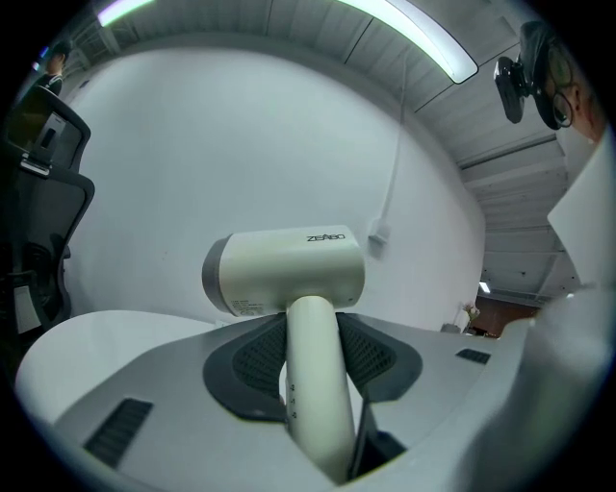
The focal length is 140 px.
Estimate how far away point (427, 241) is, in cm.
74.9
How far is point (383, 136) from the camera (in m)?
0.68
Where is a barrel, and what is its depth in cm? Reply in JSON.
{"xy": [289, 271], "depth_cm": 9.1}
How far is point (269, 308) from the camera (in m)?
0.10
